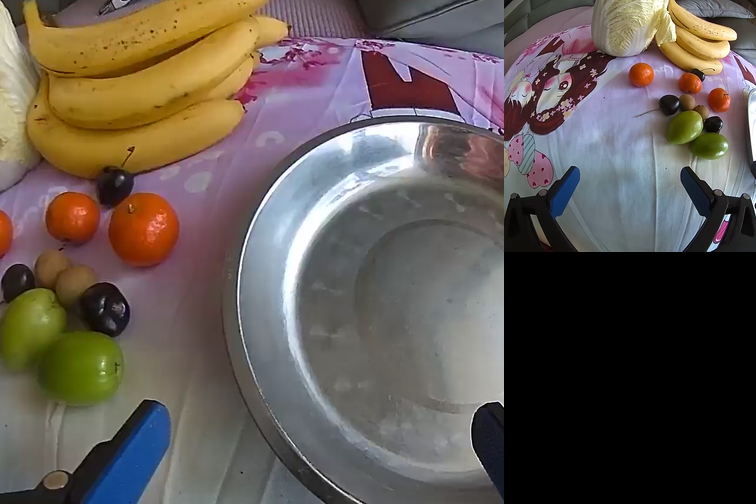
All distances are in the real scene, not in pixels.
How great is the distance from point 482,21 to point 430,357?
46.6 cm

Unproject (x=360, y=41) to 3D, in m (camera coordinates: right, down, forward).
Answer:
(0.118, -0.262, 0.377)

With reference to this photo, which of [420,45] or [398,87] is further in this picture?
[420,45]

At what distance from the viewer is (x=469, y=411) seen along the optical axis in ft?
0.504

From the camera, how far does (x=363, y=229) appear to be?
22.0 centimetres

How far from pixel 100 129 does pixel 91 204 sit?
67mm

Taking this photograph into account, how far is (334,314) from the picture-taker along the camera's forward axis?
0.632ft

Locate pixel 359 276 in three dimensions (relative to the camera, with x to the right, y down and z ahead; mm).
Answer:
(62, 14, 204)

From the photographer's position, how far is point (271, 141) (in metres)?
0.275

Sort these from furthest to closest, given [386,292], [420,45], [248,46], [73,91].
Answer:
[420,45]
[248,46]
[73,91]
[386,292]

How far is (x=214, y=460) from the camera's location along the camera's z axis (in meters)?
0.157

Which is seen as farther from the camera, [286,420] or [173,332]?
[173,332]

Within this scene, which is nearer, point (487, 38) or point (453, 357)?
point (453, 357)

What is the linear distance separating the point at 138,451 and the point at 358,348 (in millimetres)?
133

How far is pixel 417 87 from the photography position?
309mm

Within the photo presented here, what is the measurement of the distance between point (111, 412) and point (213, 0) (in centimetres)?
27.9

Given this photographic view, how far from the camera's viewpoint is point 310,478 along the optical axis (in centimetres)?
12.1

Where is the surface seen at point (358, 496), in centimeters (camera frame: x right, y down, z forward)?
(3.9, 9.7, 11.7)

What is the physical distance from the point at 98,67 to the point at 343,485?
30.3 cm

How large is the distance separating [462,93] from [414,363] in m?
0.290

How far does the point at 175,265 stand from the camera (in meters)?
0.221

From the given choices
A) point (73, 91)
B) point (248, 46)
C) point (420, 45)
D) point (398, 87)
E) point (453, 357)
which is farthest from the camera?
point (420, 45)

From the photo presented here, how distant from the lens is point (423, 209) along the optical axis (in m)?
0.224
